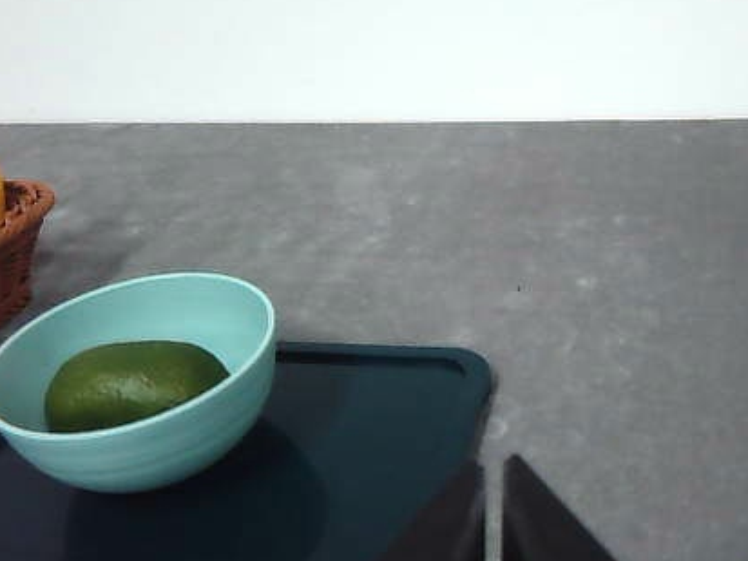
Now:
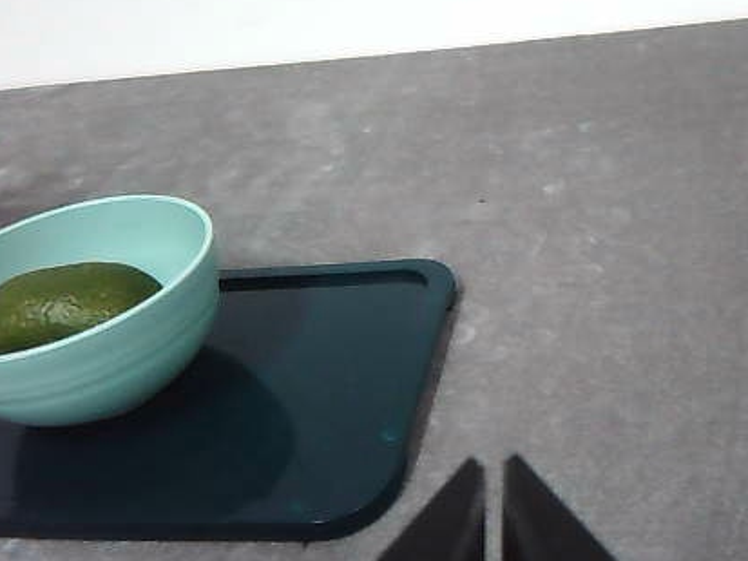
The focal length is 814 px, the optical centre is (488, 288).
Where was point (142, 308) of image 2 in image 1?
[211, 395]
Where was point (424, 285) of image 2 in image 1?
[462, 375]
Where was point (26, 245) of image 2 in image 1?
[99, 317]
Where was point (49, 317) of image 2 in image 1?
[121, 393]
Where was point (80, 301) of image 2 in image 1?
[151, 380]
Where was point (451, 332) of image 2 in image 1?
[485, 425]
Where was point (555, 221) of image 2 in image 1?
[587, 318]
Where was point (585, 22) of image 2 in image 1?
[624, 109]
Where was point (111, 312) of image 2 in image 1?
[180, 393]
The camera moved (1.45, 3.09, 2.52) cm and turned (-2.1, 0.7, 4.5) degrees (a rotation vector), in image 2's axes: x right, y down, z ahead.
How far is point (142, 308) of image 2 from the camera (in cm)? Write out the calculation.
In image 1: (211, 395)
Lens distortion: small
Corrected for the turn = (211, 395) rotated by (2.1, -0.7, -4.5) degrees = (209, 387)
Shift in y = 387 - 308 = 79 px
Pixels from centre = 387 - 288 = 99 px
Depth = (focal length * move down - pixels from centre * move ahead) / shift = (814 * 3.09 - 99 * 2.52) / 79 = (2515.26 - 249.48) / 79 = 2265.78 / 79 = 28.7 cm
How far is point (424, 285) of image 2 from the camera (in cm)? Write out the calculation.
In image 1: (462, 375)
Lens distortion: small
Corrected for the turn = (462, 375) rotated by (2.1, -0.7, -4.5) degrees = (458, 347)
Shift in y = 347 - 285 = 62 px
Pixels from centre = 347 - 288 = 59 px
Depth = (focal length * move down - pixels from centre * move ahead) / shift = (814 * 3.09 - 59 * 2.52) / 62 = (2515.26 - 148.68) / 62 = 2366.58 / 62 = 38.2 cm
